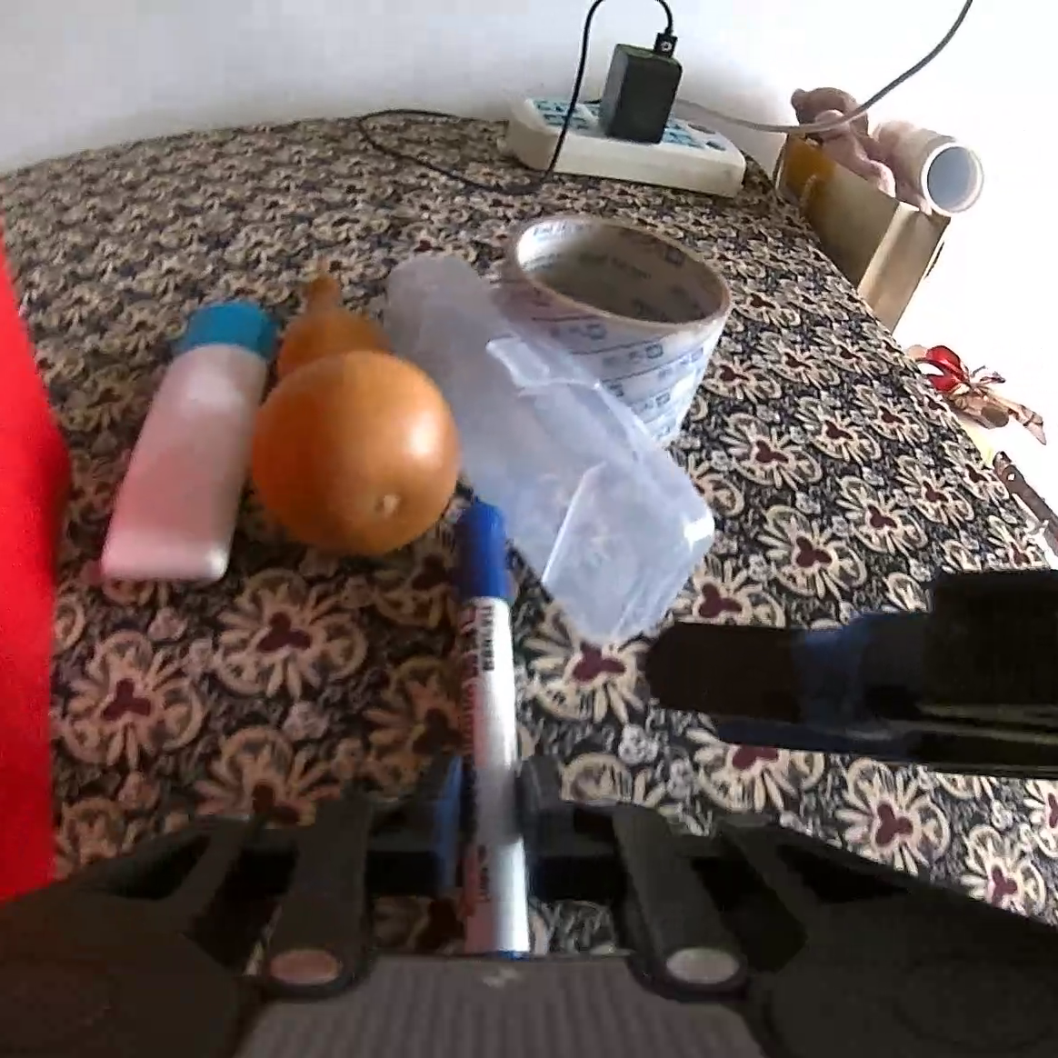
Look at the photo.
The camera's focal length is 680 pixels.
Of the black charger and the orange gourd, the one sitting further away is the black charger.
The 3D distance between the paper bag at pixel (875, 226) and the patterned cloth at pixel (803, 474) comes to 11in.
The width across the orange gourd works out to 2in.
